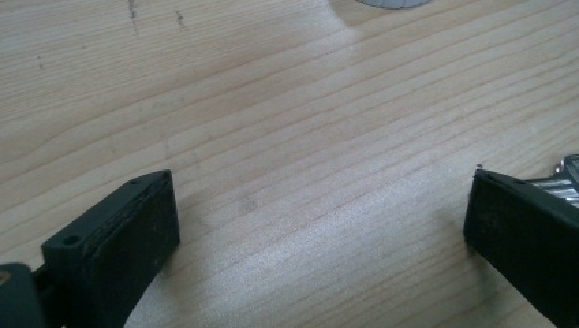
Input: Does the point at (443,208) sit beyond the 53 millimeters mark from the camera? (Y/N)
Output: Y
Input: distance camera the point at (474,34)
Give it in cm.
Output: around 14 centimeters
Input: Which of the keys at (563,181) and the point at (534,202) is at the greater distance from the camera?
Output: the keys at (563,181)
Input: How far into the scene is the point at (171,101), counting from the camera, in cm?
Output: around 12 centimeters
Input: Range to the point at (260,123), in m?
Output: around 0.11 meters
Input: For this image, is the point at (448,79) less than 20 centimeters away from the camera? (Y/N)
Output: Y
